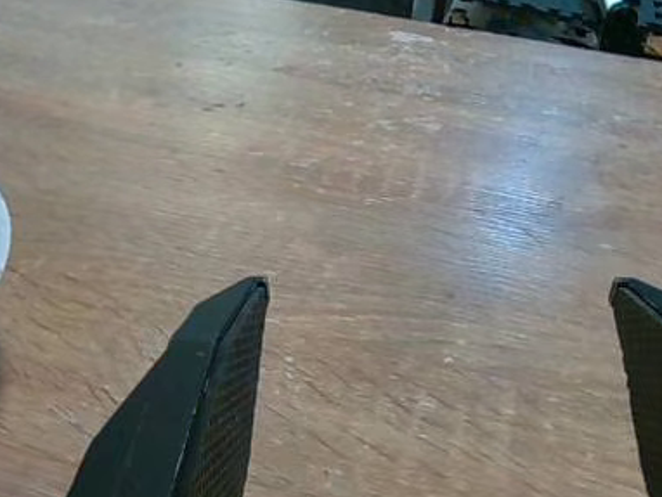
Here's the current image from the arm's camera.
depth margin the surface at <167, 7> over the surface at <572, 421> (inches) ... 11.0
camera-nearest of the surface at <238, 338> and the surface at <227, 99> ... surface at <238, 338>
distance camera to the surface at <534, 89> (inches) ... 16.4
